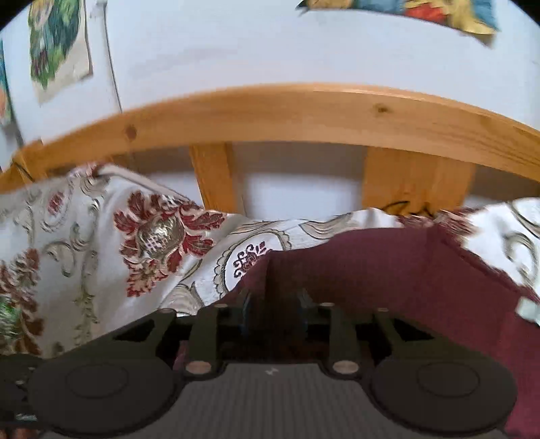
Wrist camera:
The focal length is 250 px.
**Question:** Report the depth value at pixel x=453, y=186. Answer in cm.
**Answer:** 20.5 cm

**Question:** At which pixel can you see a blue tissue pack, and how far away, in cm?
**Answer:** not visible

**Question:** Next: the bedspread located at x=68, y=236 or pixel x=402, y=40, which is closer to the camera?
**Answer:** pixel x=402, y=40

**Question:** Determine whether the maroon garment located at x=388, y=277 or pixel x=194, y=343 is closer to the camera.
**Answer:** pixel x=194, y=343

